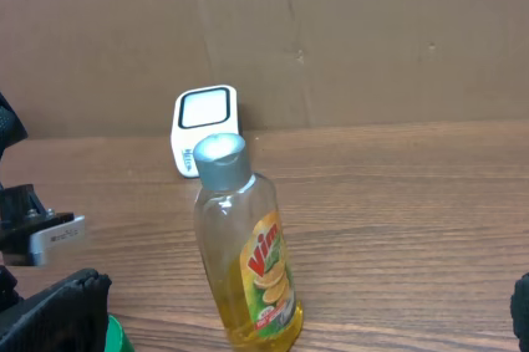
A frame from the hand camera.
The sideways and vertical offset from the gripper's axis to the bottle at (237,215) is 5.0 cm to the left and 6.8 cm down.
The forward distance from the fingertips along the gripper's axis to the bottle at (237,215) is 12.8 cm.
